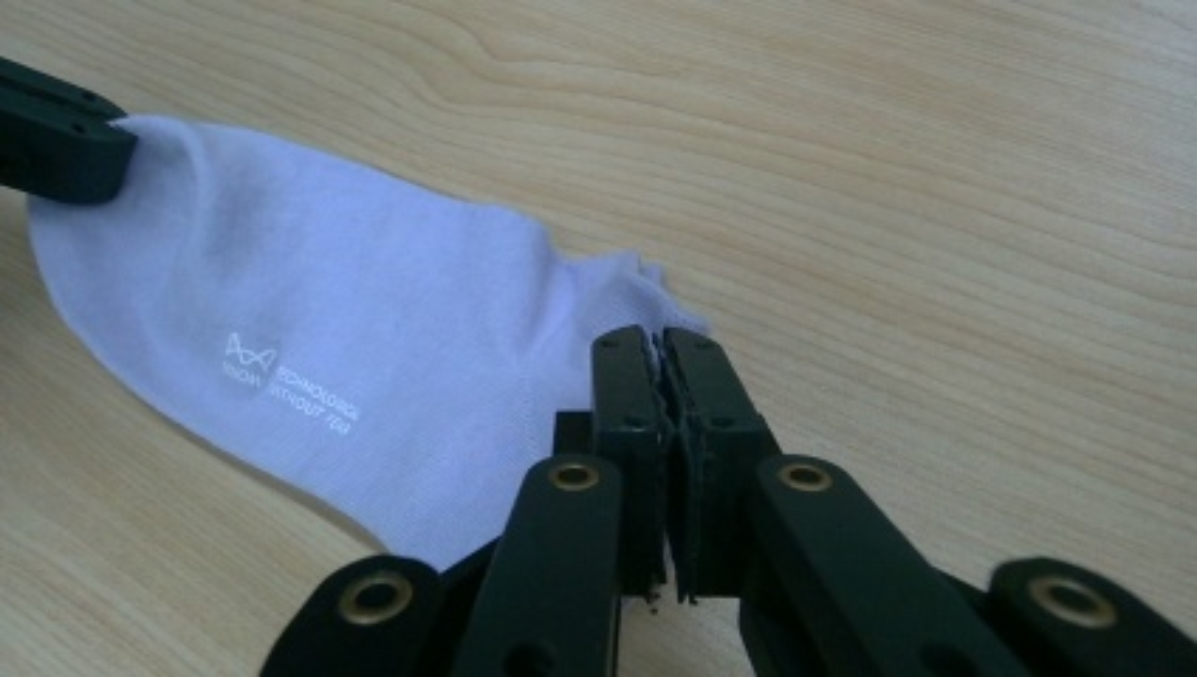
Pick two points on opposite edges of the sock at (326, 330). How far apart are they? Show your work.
Actual span: about 8.3 cm
Edge pixels: (248, 461), (412, 187)
Span in the image = sqrt((412 - 248)^2 + (461 - 187)^2) = 319 px
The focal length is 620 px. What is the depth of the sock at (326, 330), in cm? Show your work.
Distance from the camera = focal length * actual span / span in the image = 620 * 8.3 / 319 = 16.1 cm
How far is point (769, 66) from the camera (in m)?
0.203
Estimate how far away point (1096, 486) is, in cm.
13.4
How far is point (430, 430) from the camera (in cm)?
13.7
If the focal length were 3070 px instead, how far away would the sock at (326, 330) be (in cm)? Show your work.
Distance from the camera = focal length * actual span / span in the image = 3070 * 8.3 / 319 = 79.9 cm
